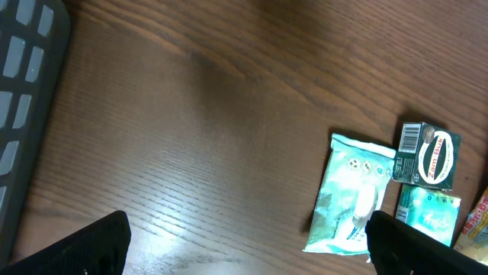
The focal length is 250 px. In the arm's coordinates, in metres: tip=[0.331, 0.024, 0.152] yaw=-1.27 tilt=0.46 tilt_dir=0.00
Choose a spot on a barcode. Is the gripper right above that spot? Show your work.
Barcode: pixel (410, 132)
Spot straight below the gripper: (221, 168)
Offset right in the image ≈ 0.197 m
Offset up in the image ≈ 0.040 m
Image right, in the arm's axes = (cos(yaw), sin(yaw)) = (cos(-1.27), sin(-1.27)) = (0.296, -0.955)
Image up, in the arm's axes = (-sin(yaw), cos(yaw)) = (0.955, 0.296)
Move = offset right · image right + offset up · image up = 0.197 · (0.296, -0.955) + 0.040 · (0.955, 0.296) = (0.097, -0.176) m
Target = tip + move = (0.331, 0.024) + (0.097, -0.176) = (0.428, -0.152) m
Length of the move = √(0.097² + (-0.176)²) = 0.201 m
Lined up (within 0.02 m)? 0.201 ≥ 0.02, so no
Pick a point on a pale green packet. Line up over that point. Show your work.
Pale green packet: pixel (360, 166)
Spot straight below the gripper: (221, 168)
Offset right in the image ≈ 0.136 m
Offset up in the image ≈ 0.005 m
Image right, in the arm's axes = (cos(yaw), sin(yaw)) = (cos(-1.27), sin(-1.27)) = (0.296, -0.955)
Image up, in the arm's axes = (-sin(yaw), cos(yaw)) = (0.955, 0.296)
Move = offset right · image right + offset up · image up = 0.136 · (0.296, -0.955) + 0.005 · (0.955, 0.296) = (0.045, -0.128) m
Target = tip + move = (0.331, 0.024) + (0.045, -0.128) = (0.376, -0.104) m
Length of the move = √(0.045² + (-0.128)²) = 0.136 m
Lined up already (within 0.02 m)? 0.136 ≥ 0.02, so no
